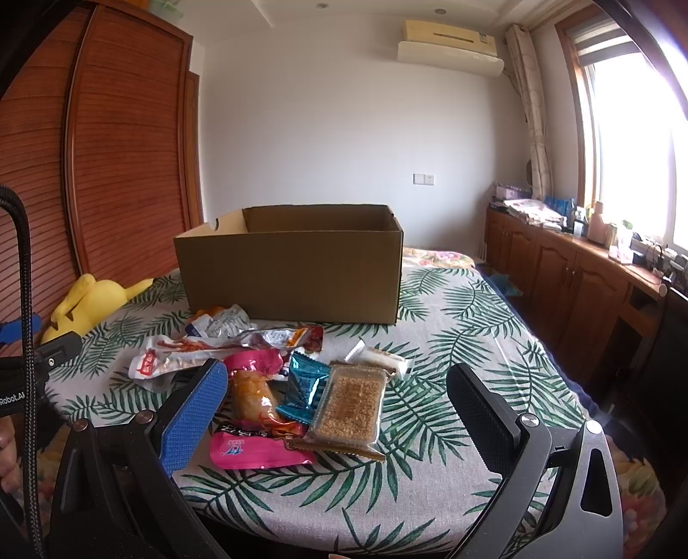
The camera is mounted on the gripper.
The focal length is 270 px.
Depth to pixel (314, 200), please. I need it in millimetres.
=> ~2114 millimetres.
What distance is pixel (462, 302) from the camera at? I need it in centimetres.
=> ~38.3 centimetres.
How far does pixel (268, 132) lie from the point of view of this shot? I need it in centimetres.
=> ~189.7 centimetres.
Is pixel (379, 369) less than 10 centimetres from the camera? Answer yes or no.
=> No.
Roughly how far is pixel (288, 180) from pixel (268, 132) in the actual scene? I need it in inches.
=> ~18.7 inches.
